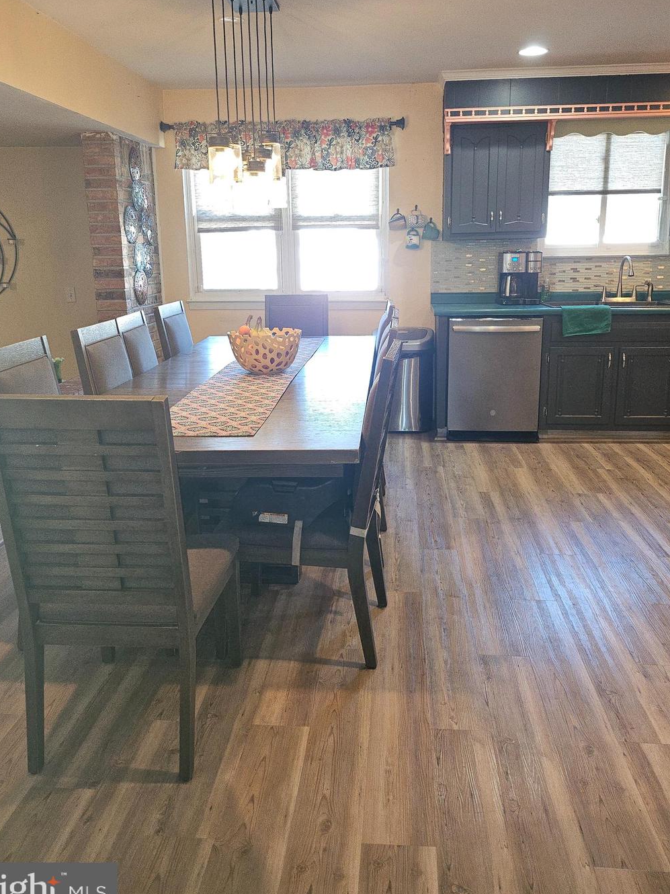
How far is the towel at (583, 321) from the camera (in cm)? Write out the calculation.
Edges: (561, 322), (612, 320)
Actual size ≈ 32.3 cm
Size in the image = sqrt((612 - 561)^2 + (322 - 320)^2) = 51 px
Focal length ≈ 720 px
Depth = focal length * actual size / size in the image = 720 * 32.3 / 51 = 456.0 cm
